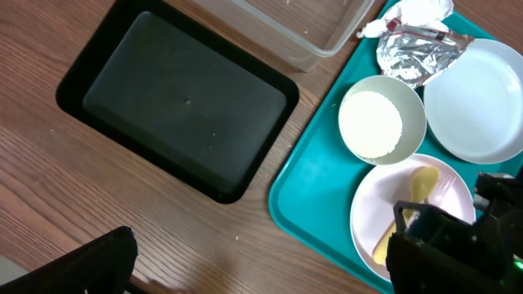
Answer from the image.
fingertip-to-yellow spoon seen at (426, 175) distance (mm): 374
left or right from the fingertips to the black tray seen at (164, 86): left
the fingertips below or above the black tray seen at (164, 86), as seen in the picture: below
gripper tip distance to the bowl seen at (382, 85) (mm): 338
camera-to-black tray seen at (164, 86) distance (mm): 374
